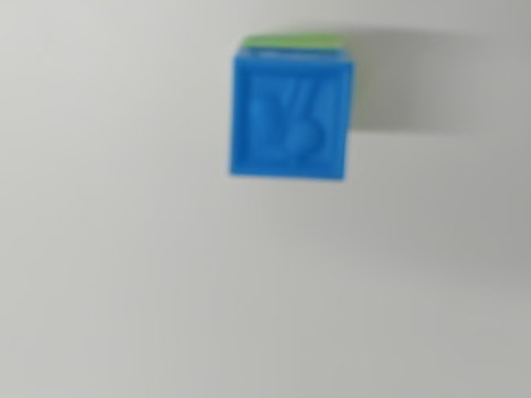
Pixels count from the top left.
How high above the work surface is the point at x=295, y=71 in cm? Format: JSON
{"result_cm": 10.8}
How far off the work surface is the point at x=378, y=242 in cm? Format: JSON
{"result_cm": 0.0}
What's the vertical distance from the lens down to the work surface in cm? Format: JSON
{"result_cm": 46.5}
